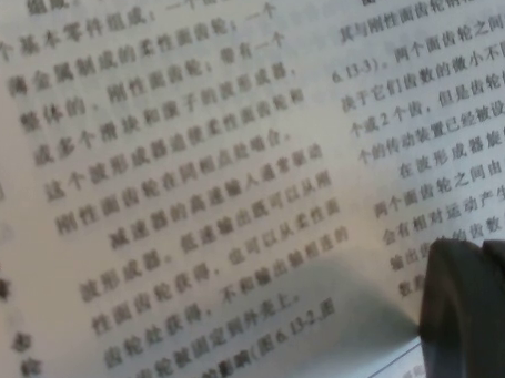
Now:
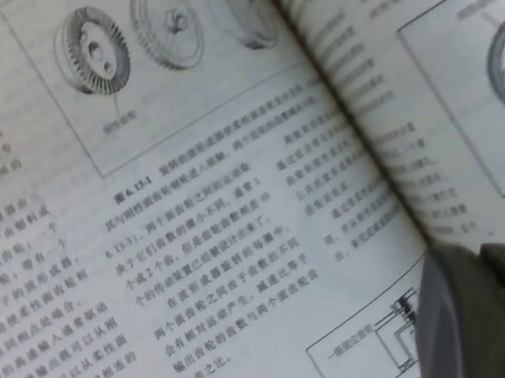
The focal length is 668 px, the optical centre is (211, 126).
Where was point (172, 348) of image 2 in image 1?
[393, 235]
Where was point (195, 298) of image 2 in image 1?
[439, 173]
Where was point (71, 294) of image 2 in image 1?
[279, 120]
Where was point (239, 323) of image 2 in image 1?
[490, 223]
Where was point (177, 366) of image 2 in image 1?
[394, 261]
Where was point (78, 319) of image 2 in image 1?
[283, 161]
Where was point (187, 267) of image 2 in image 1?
[438, 126]
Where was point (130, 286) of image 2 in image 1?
[355, 132]
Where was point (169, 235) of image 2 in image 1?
[424, 73]
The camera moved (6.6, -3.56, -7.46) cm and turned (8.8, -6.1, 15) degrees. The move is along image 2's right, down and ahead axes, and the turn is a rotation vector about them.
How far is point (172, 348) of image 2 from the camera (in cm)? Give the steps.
Same point in image 1: (393, 235)
Lens distortion: small
Corrected for the turn = (393, 235) rotated by (-8.8, 6.1, -15) degrees = (517, 284)
Shift in x = 517 - 172 = 345 px
Pixels from centre = 517 - 211 = 306 px
Depth = (focal length * move right - pixels from centre * move ahead) / shift = (668 * 6.6 - 306 * (-7.46)) / 345 = (4408.8 - (-2282.76)) / 345 = 6691.56 / 345 = 19.4 cm
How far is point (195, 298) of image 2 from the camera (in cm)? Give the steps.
Same point in image 1: (439, 173)
Lens distortion: small
Corrected for the turn = (439, 173) rotated by (-8.8, 6.1, -15) degrees = (544, 207)
Shift in x = 544 - 195 = 349 px
Pixels from centre = 544 - 211 = 333 px
Depth = (focal length * move right - pixels from centre * move ahead) / shift = (668 * 6.6 - 333 * (-7.46)) / 349 = (4408.8 - (-2484.18)) / 349 = 6892.98 / 349 = 19.8 cm
